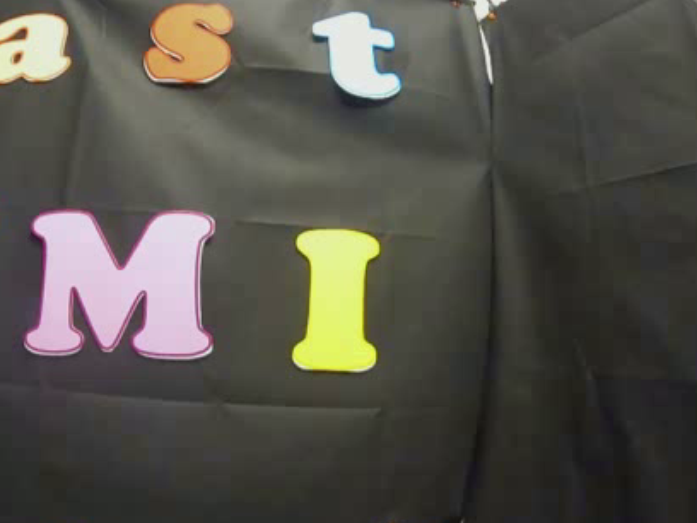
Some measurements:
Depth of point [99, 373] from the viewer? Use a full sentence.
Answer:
The camera sees point [99, 373] at a depth of 93 centimetres.
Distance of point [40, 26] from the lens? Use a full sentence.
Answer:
Along the camera's viewing axis, point [40, 26] is 105 centimetres out.
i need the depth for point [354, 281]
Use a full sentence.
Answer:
The range from the camera to point [354, 281] is 108 centimetres.
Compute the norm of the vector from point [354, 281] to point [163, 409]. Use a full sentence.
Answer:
The straight-line distance between point [354, 281] and point [163, 409] is 46 centimetres.
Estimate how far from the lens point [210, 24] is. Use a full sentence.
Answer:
The distance from the camera to point [210, 24] is 115 centimetres.
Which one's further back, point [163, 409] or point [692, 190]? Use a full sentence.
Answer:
Of point [163, 409] and point [692, 190], the one farther from the camera is point [163, 409].
